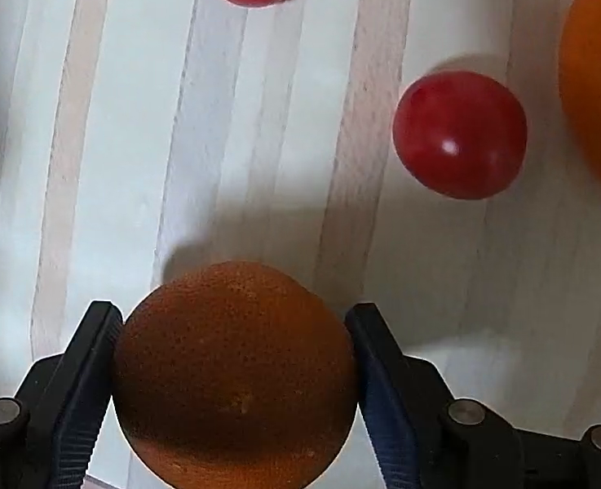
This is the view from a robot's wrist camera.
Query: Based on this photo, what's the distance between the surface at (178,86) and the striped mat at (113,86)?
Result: 2.1 cm
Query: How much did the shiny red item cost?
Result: Can't tell from the photo
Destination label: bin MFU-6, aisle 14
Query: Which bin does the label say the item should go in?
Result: The label says it should go in bin MFU-6.
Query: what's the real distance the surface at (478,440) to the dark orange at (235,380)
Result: 4.4 cm
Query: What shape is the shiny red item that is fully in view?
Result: Roughly round
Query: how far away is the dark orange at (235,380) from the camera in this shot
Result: 8.9 cm
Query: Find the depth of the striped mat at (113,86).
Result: 13.4 cm
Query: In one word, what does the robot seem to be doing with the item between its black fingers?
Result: Grasping
